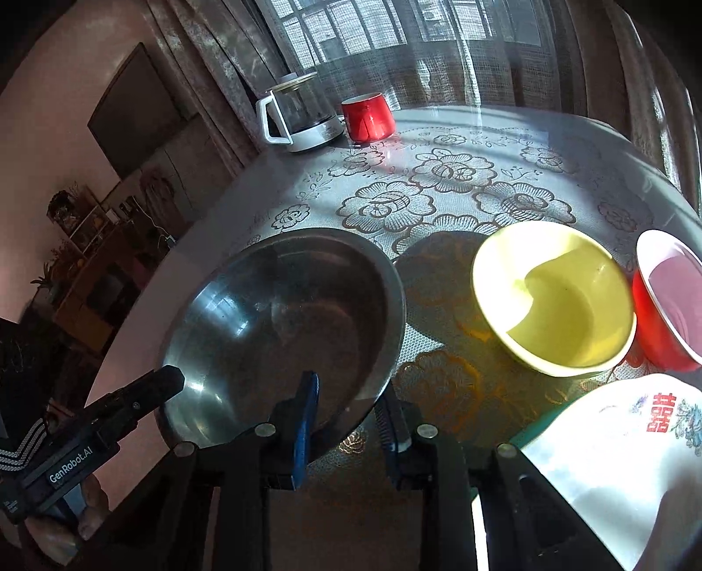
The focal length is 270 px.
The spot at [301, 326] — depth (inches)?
7.2 inches
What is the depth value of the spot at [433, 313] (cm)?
18.6 centimetres
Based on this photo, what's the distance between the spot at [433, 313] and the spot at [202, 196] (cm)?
165.0 centimetres
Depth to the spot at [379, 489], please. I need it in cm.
12.7 centimetres
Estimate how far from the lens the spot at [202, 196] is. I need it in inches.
54.0 inches
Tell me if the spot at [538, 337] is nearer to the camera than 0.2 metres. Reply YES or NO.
YES
